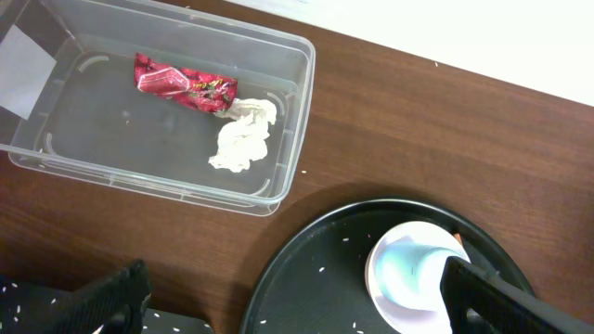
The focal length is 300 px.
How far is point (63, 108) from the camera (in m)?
0.378
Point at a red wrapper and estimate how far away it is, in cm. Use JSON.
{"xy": [205, 91], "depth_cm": 38.1}
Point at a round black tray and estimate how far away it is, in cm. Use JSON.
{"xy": [310, 298], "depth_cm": 34.7}
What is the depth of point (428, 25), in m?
0.417
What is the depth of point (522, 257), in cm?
39.7
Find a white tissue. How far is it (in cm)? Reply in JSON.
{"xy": [244, 133], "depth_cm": 36.2}
